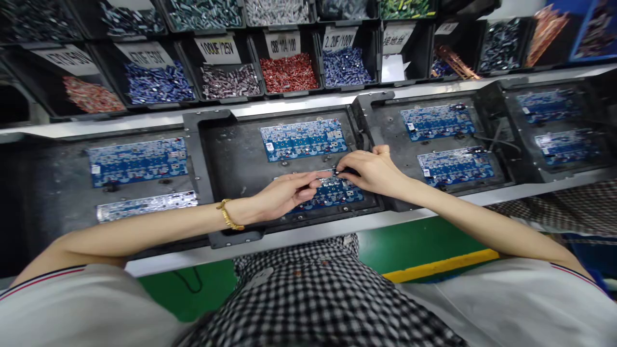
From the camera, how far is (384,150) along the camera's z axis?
247 mm

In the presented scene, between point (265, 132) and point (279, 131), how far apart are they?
2.6cm

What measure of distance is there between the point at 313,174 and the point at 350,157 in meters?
0.073

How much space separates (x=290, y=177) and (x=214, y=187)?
155 mm

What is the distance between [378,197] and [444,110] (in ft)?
1.015

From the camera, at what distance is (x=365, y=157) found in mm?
235

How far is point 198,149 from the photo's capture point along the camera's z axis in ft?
0.800

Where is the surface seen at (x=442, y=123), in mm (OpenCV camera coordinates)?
(303, -150, 336)

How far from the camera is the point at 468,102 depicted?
35.1 centimetres

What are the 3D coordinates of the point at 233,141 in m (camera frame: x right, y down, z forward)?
(-0.141, -0.086, 0.292)

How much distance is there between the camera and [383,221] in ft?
0.983

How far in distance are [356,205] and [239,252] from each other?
0.800 feet

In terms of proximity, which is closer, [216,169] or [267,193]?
[267,193]

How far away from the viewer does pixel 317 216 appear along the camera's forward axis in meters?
0.288

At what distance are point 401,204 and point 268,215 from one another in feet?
0.723

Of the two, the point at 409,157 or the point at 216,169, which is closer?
the point at 216,169

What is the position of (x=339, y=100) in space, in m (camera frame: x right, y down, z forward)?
(0.069, -0.204, 0.312)

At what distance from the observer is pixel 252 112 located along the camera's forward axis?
0.966 feet

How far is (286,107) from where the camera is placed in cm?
30.3

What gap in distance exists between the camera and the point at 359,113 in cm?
29.0
